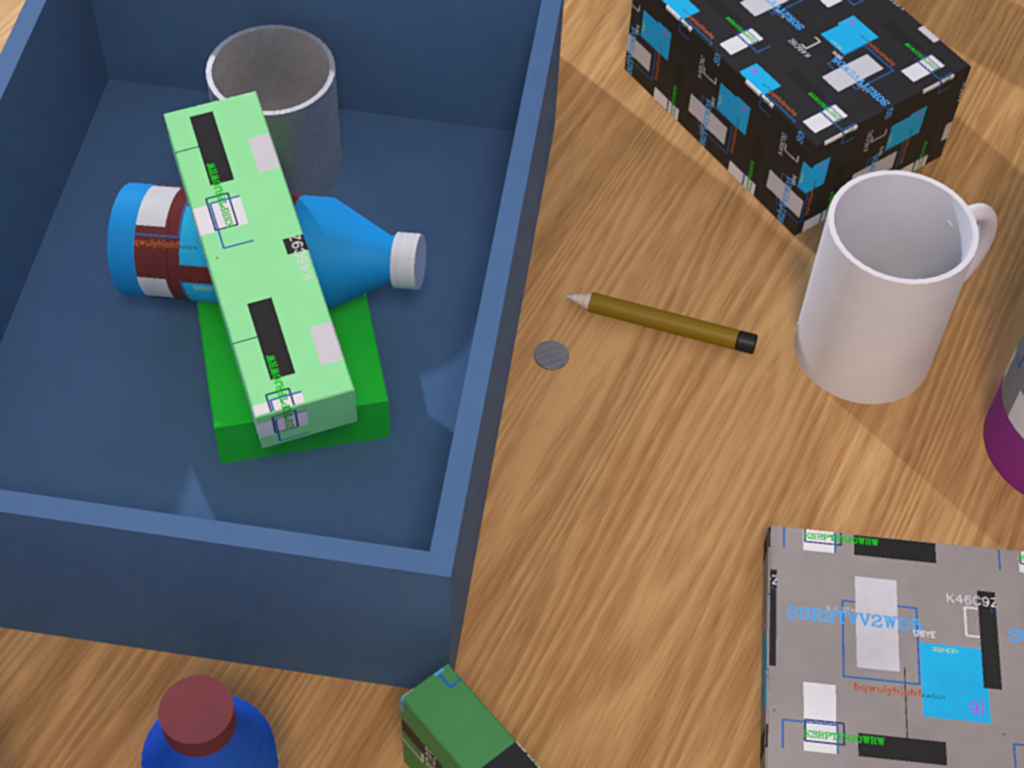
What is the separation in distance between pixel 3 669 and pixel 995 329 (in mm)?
586

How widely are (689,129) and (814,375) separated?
20.3cm

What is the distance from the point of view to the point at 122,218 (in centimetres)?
90.1

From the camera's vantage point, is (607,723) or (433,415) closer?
(607,723)

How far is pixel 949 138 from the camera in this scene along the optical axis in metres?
1.084

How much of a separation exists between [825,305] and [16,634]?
46.0 cm

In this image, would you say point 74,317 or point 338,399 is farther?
point 74,317

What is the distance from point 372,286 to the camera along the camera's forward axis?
0.906 metres

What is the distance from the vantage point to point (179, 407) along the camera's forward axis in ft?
3.081

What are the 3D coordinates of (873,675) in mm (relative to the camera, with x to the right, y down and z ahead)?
(180, 145, 839)

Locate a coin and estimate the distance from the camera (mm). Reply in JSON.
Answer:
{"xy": [551, 355], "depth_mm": 970}

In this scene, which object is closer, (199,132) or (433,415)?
(199,132)

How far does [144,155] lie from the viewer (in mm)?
1049

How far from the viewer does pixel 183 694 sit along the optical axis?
68.2 centimetres

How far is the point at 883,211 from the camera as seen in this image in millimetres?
941

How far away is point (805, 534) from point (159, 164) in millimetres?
459

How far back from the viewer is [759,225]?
1.035m

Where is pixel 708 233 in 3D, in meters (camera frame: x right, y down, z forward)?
(0.120, -0.092, 1.030)
